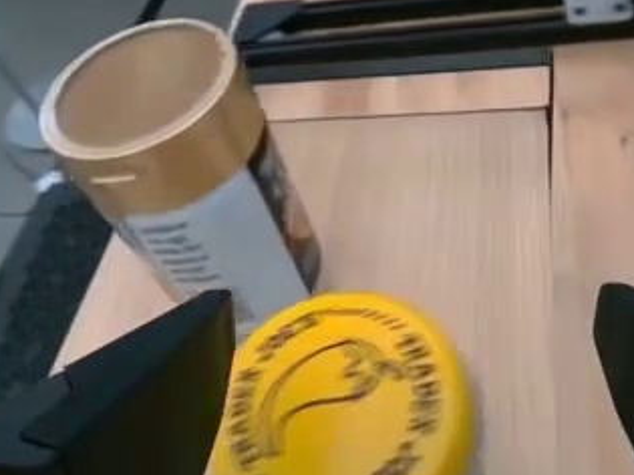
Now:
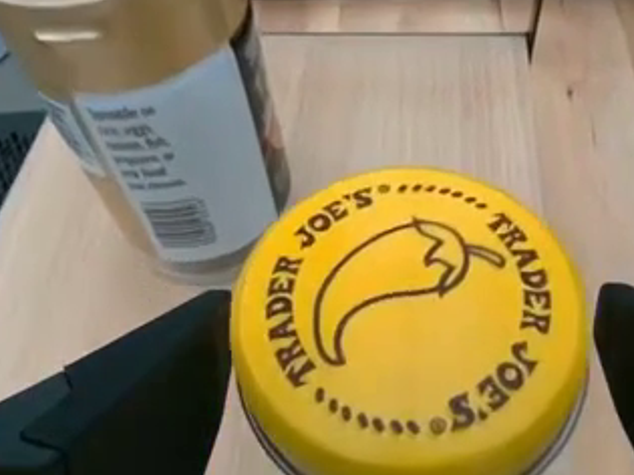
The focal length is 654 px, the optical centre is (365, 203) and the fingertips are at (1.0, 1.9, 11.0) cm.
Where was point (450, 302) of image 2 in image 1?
[359, 408]
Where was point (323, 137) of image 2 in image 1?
[356, 216]
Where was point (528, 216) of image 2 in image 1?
[435, 333]
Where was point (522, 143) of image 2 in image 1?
[535, 216]
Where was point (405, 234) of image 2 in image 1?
[336, 351]
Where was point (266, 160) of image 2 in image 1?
[292, 250]
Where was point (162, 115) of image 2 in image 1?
[194, 227]
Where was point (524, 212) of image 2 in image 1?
[435, 336]
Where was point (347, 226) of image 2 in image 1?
[295, 344]
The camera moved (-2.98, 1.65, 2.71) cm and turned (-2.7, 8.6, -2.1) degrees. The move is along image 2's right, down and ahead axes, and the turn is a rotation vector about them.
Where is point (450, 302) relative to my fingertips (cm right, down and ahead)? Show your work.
Match in image 1: (359, 408)
Lens distortion: small
Without the rotation = (359, 408) rotated by (2.7, -8.6, 2.1) degrees = (254, 375)
Shift in x = 254 - 450 = -196 px
Pixels from centre = 254 - 365 = -111 px
Depth = (focal length * move right - pixels from centre * move ahead) / shift = (654 * (-2.98) - (-111) * 2.71) / (-196) = (-1948.92 - (-300.81)) / (-196) = -1648.11 / (-196) = 8.4 cm
Right of the camera = (x - centre x) * depth / focal length = (450 - 365) * 8.4 / 654 = 1.1 cm
Down from the camera = (y - centre y) * depth / focal length = (302 - 203) * 8.4 / 654 = 1.3 cm
Offset = (right, down, depth) - fingertips = (1.1, 1.3, 8.4) - (1.0, 1.9, 11.0) = (0.1, -0.6, -2.6) cm
Would closing now pinch that exact spot? maybe
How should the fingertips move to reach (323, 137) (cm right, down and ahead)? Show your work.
Match in image 1: (356, 216)
Lens distortion: small
Without the rotation = (356, 216) rotated by (2.7, -8.6, 2.1) degrees = (257, 183)
Shift in x = 257 - 323 = -66 px
Pixels from centre = 257 - 365 = -108 px
Depth = (focal length * move right - pixels from centre * move ahead) / shift = (654 * (-2.98) - (-108) * 2.71) / (-66) = (-1948.92 - (-292.68)) / (-66) = -1656.24 / (-66) = 25.1 cm
Right of the camera = (x - centre x) * depth / focal length = (323 - 365) * 25.1 / 654 = -1.6 cm
Down from the camera = (y - centre y) * depth / focal length = (137 - 203) * 25.1 / 654 = -2.5 cm
Offset = (right, down, depth) - fingertips = (-1.6, -2.5, 25.1) - (1.0, 1.9, 11.0) = (-2.6, -4.4, 14.1) cm
Would closing now pinch that exact spot? no
